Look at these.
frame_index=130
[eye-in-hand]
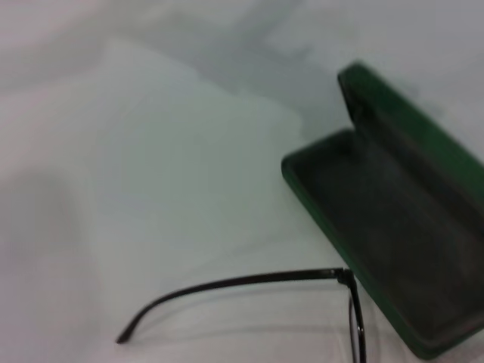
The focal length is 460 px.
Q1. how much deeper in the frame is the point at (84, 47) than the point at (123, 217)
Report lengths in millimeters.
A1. 106 millimeters

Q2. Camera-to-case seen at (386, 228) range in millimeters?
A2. 276 millimeters

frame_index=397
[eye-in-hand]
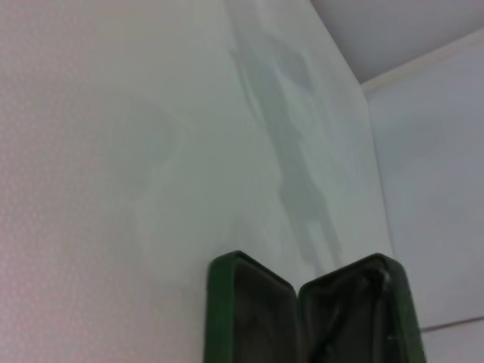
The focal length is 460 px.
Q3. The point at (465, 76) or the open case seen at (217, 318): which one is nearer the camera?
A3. the open case seen at (217, 318)

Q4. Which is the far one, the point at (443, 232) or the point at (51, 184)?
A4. the point at (443, 232)

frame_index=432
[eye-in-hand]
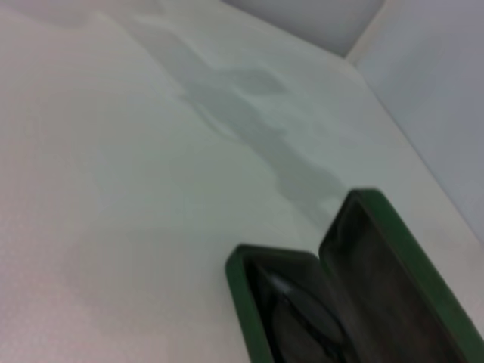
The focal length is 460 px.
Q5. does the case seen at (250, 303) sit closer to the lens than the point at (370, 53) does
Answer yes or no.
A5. yes

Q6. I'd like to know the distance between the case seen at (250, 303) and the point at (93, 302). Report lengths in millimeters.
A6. 75 millimeters

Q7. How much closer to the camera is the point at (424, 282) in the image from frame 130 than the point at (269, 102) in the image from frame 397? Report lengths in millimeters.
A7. 82 millimeters

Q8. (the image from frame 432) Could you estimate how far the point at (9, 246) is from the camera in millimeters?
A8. 196 millimeters

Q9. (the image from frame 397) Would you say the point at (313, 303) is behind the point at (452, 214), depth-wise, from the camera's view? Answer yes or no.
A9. no

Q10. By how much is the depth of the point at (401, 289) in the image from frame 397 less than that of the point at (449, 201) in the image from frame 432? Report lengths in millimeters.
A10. 257 millimeters

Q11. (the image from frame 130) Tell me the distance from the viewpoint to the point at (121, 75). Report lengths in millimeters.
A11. 386 millimeters

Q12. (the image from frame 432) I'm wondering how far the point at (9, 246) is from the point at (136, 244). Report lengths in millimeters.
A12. 58 millimeters

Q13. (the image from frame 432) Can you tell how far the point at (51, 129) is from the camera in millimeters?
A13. 258 millimeters

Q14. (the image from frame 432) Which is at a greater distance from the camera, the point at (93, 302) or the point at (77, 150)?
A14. the point at (77, 150)

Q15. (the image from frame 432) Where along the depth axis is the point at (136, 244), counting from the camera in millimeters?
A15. 232 millimeters

